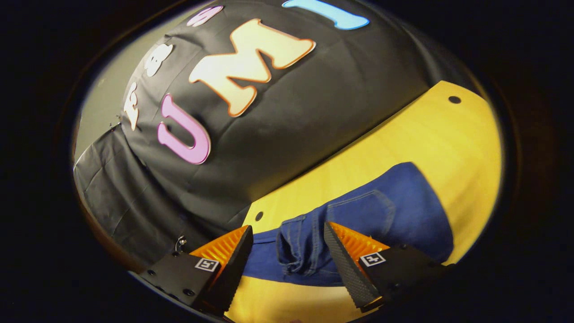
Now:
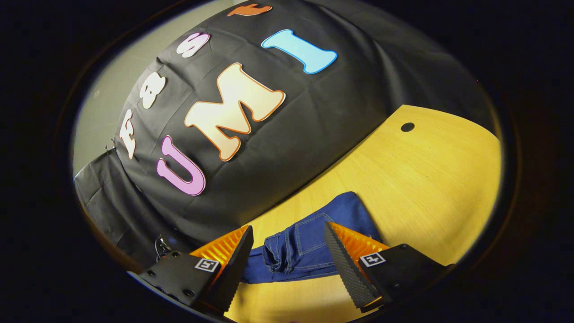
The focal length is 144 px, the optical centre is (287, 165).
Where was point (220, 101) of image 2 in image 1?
[233, 51]
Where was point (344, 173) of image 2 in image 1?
[390, 140]
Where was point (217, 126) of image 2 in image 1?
[228, 77]
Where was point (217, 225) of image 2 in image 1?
[225, 200]
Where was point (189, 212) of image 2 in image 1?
[194, 185]
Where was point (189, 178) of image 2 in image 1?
[192, 143]
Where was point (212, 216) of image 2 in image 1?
[219, 189]
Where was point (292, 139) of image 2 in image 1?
[325, 90]
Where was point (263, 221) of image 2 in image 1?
[279, 197]
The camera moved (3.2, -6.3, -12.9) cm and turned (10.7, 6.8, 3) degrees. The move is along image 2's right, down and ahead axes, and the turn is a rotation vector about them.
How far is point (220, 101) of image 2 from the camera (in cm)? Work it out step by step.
In image 1: (233, 51)
Lens distortion: too large to triangulate
Depth ≈ 46.0 cm
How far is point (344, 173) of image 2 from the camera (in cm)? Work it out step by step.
In image 1: (390, 140)
Lens distortion: too large to triangulate
Depth ≈ 48.6 cm
